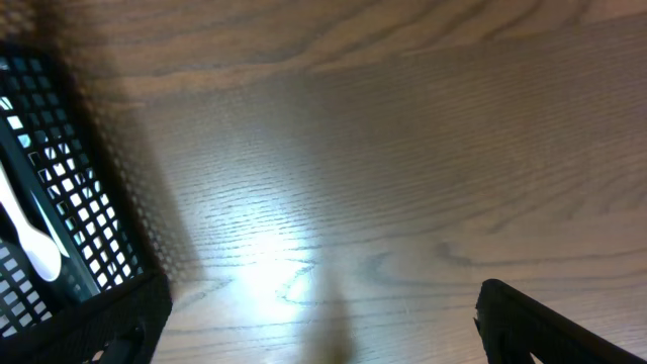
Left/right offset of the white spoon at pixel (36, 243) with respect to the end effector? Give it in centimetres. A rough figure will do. 26 cm to the left.
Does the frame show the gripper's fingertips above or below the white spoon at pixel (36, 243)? Below.
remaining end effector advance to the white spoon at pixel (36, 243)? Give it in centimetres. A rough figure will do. 17 cm.
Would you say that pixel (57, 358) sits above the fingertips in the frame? No.
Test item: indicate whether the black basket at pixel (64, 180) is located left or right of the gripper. Left.
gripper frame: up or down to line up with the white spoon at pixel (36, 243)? Down.
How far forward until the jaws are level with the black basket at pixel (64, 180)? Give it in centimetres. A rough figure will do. 14 cm.
